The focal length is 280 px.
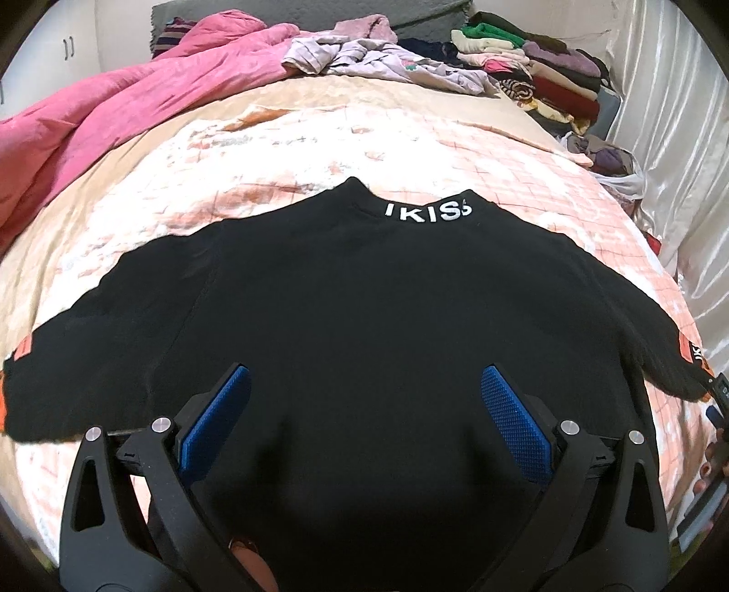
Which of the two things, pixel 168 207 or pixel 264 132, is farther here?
pixel 264 132

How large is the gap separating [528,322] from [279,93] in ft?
2.328

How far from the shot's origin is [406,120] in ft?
1.438

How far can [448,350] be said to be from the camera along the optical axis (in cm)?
17.4

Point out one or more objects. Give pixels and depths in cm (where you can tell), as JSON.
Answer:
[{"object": "black sweater", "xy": [355, 291], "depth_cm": 19.6}, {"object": "pink quilt", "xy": [114, 118]}]

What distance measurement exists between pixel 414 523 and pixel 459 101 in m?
0.853

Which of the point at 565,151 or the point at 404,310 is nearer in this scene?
the point at 404,310

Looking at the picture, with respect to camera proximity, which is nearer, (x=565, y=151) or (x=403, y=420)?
(x=403, y=420)

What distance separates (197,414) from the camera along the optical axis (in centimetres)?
7.2

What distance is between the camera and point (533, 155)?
1.494 feet

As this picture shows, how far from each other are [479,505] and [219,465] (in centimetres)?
15.0

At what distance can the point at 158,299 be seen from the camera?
16.8 cm

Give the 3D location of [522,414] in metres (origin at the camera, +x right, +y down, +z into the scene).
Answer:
(0.053, 0.041, 0.076)

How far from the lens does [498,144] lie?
44.6 cm

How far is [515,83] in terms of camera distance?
3.326 feet

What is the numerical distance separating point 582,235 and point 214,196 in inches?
17.96

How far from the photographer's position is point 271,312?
0.177m

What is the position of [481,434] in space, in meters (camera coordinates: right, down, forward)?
(0.073, 0.089, 0.147)
